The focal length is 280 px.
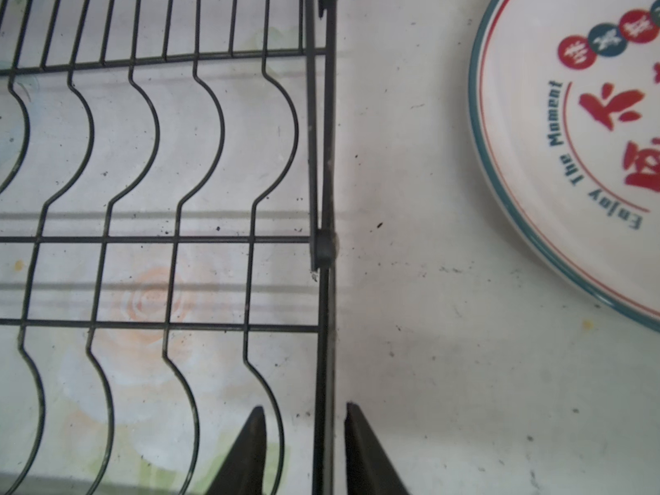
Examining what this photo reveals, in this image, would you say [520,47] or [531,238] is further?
[520,47]

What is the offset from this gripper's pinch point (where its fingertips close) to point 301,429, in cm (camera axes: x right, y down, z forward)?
(-0.4, 2.5, 3.4)

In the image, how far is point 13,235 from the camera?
144 millimetres

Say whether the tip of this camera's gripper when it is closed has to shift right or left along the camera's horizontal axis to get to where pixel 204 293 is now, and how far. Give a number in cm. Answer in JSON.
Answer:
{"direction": "left", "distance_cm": 5.6}

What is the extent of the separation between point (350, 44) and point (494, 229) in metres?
0.126

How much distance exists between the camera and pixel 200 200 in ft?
0.480

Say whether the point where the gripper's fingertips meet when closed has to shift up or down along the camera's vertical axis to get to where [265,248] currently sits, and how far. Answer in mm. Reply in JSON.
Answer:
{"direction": "up", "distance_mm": 54}

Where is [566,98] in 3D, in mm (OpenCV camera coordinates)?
(116, -69, 153)

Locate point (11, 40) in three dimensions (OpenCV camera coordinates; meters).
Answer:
(-0.209, -0.128, 0.170)

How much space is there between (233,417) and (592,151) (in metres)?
0.210

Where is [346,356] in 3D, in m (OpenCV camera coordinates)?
(0.007, 0.049, 0.133)

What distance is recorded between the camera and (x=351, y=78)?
0.163m

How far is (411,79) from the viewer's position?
0.535 ft

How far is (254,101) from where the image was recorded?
158 mm

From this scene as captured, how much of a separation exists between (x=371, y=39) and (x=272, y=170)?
93 mm

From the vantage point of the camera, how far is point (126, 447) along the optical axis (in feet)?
0.403

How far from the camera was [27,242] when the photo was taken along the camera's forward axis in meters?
0.143

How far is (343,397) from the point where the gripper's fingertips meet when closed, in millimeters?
42

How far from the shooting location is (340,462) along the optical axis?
0.123 metres

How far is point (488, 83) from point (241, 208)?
0.132m

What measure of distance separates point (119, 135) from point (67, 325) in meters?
0.104

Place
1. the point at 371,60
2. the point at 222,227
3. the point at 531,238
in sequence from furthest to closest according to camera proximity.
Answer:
1. the point at 371,60
2. the point at 222,227
3. the point at 531,238

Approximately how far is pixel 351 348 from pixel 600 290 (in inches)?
3.98

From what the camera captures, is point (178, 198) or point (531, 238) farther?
point (178, 198)

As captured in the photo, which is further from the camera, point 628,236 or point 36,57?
point 36,57

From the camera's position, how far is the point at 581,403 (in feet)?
0.424

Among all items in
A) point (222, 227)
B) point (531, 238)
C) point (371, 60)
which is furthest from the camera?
point (371, 60)
